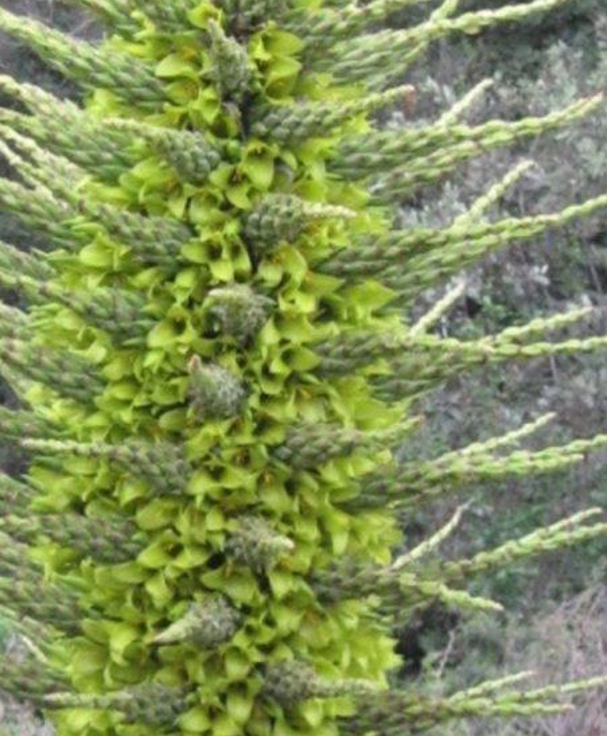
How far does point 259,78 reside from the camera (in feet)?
12.8

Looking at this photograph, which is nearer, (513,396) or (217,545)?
(217,545)

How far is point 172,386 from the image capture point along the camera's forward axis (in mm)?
3852

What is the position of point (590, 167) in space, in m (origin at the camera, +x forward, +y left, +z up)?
(10.82, -1.30, 0.91)

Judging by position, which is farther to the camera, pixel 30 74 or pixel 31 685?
pixel 30 74

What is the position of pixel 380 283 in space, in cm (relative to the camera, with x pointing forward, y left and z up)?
(403, -13, 14)

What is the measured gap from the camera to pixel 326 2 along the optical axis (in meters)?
4.06

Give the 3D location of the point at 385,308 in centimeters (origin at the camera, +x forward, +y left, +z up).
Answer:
(405, -14, 10)

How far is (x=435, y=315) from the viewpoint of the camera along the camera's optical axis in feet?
14.5

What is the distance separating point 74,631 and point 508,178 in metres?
1.06

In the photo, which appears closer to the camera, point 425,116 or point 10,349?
point 10,349

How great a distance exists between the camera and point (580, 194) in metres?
11.0

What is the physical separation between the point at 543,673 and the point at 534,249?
2287 mm

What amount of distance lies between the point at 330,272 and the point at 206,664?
67 cm

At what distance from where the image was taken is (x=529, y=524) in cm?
1101

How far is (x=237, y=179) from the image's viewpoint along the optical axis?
12.7 ft

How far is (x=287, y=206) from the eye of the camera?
3796 mm

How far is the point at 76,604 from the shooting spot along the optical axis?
3.97m

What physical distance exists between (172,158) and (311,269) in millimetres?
297

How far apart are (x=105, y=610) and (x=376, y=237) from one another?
0.76 m

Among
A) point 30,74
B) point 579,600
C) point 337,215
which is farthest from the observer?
point 30,74

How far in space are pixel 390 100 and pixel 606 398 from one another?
6.75 metres

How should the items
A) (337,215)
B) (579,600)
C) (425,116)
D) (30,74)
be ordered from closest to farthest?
(337,215) → (579,600) → (425,116) → (30,74)
